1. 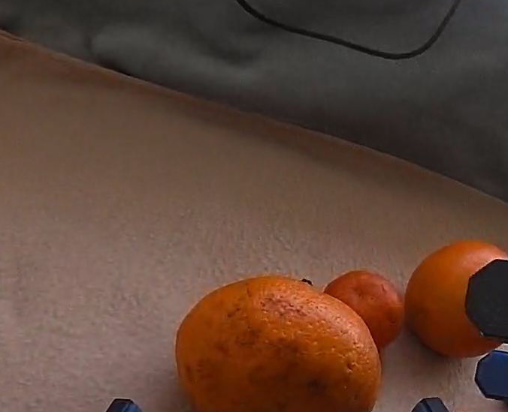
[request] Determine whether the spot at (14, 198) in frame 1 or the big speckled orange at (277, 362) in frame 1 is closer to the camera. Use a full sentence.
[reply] In the comparison between the spot at (14, 198) in frame 1 and the big speckled orange at (277, 362) in frame 1, the closer to the camera is the big speckled orange at (277, 362) in frame 1.
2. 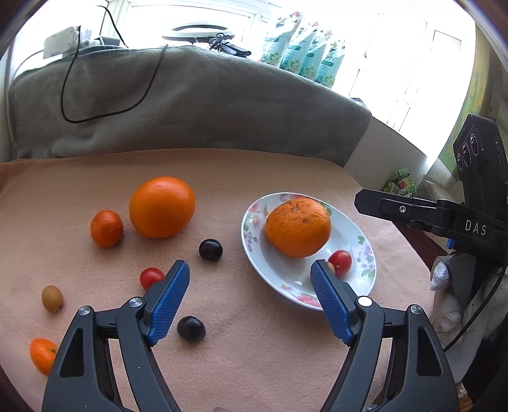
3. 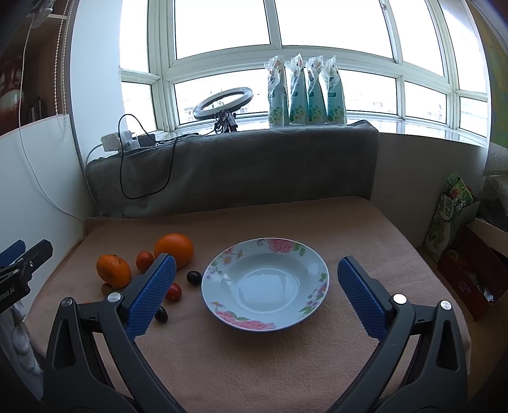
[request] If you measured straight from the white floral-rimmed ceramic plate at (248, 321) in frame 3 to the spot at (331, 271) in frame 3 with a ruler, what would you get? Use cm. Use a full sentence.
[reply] The Euclidean distance from the white floral-rimmed ceramic plate at (248, 321) in frame 3 to the spot at (331, 271) in frame 3 measures 15.6 cm.
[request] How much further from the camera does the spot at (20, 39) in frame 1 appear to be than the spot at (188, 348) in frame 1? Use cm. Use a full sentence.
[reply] Relative to the spot at (188, 348) in frame 1, the spot at (20, 39) in frame 1 is further back by 13.4 cm.
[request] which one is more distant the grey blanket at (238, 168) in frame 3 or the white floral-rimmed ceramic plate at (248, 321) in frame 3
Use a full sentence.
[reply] Of the grey blanket at (238, 168) in frame 3 and the white floral-rimmed ceramic plate at (248, 321) in frame 3, the one farther from the camera is the grey blanket.
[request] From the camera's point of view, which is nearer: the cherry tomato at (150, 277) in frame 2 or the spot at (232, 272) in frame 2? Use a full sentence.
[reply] Of the cherry tomato at (150, 277) in frame 2 and the spot at (232, 272) in frame 2, the one in front from the camera's view is the cherry tomato at (150, 277) in frame 2.
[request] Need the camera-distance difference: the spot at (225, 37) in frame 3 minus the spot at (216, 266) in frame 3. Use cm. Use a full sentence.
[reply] The distance from the camera to the spot at (225, 37) in frame 3 exceeds that to the spot at (216, 266) in frame 3 by 57.4 cm.
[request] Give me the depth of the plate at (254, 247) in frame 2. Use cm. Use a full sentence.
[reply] The distance from the camera to the plate at (254, 247) in frame 2 comes out to 19.6 cm.
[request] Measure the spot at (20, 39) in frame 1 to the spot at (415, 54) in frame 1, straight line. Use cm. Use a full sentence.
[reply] The spot at (20, 39) in frame 1 and the spot at (415, 54) in frame 1 are 26.1 cm apart.
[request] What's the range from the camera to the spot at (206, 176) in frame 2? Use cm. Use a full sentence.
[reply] The spot at (206, 176) in frame 2 has a depth from the camera of 30.4 cm.
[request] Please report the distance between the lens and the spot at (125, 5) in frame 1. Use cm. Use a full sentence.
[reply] Looking through the camera, the spot at (125, 5) in frame 1 is about 29.2 cm away.
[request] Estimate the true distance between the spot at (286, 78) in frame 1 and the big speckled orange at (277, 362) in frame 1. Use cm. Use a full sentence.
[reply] Measured in 3D, the distance from the spot at (286, 78) in frame 1 to the big speckled orange at (277, 362) in frame 1 is 22.9 cm.
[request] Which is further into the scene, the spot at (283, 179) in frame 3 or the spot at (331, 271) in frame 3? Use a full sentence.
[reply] From the camera's viewpoint, the farther of the spot at (283, 179) in frame 3 and the spot at (331, 271) in frame 3 is the spot at (283, 179) in frame 3.
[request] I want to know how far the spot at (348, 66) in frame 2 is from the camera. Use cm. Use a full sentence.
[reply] The distance between the lens and the spot at (348, 66) in frame 2 is 97.7 cm.
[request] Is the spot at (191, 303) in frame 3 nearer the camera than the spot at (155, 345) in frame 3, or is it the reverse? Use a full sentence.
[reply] Comparing how far the spot at (191, 303) in frame 3 and the spot at (155, 345) in frame 3 are from the camera, the nearer is the spot at (155, 345) in frame 3.
